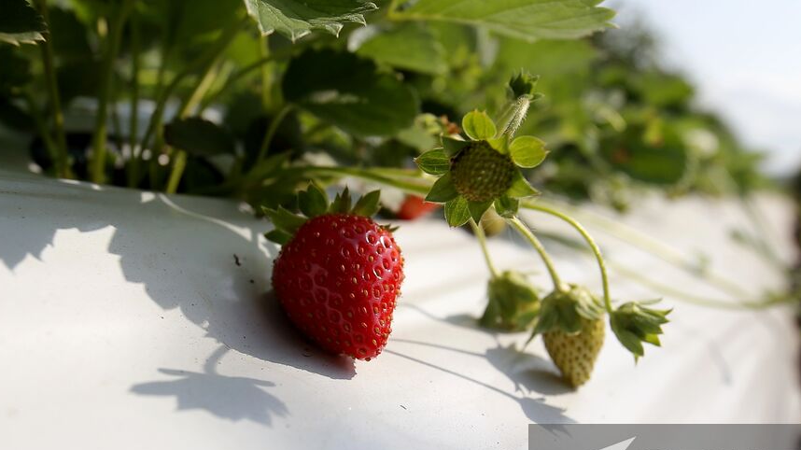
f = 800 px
1. What depth does the camera see pixel 43,330 at?
14.6 cm
2. How far apart are the green stem @ 52,85 and the unripe green strawberry @ 572,331 in real space, point to point?
14.2 cm
3. which is deeper pixel 344,347 or pixel 318,70
pixel 318,70
4. The green stem @ 52,85: less than 9 cm from camera? Reply YES or NO.
NO
